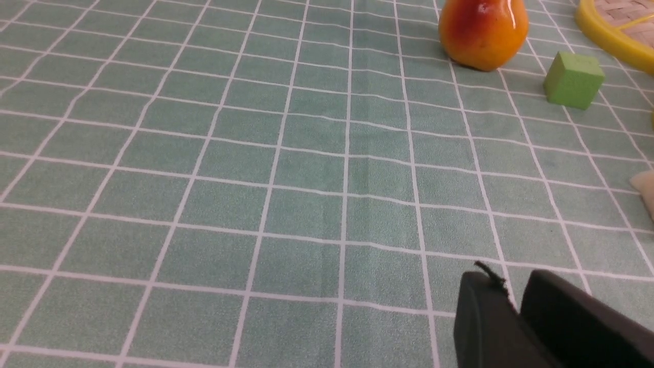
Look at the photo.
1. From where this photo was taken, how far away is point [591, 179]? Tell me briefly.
The depth of point [591, 179] is 33.8 centimeters.
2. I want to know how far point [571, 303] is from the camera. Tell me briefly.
Looking through the camera, point [571, 303] is about 9.8 centimeters away.
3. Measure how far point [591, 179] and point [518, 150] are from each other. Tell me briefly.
The vector from point [591, 179] to point [518, 150] has a length of 5.5 centimeters.
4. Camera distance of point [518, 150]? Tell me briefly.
Along the camera's viewing axis, point [518, 150] is 35.0 centimeters out.
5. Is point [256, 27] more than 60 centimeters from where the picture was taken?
No
